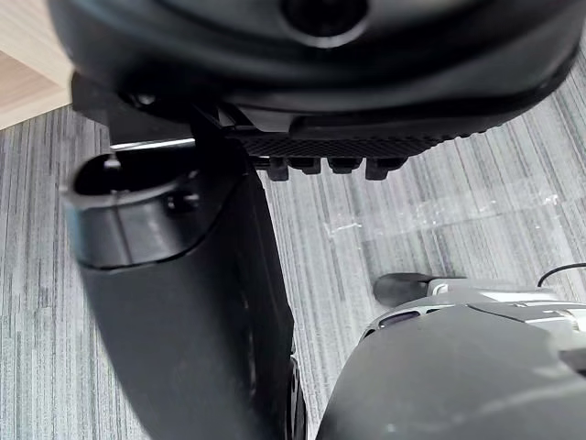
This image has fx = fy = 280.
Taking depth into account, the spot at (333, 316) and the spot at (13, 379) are 0.836 m apart.
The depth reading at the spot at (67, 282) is 0.674 m.
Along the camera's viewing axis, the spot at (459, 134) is 0.062 m out.
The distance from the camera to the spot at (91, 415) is 0.613 m.
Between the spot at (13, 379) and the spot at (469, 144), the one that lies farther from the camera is the spot at (13, 379).
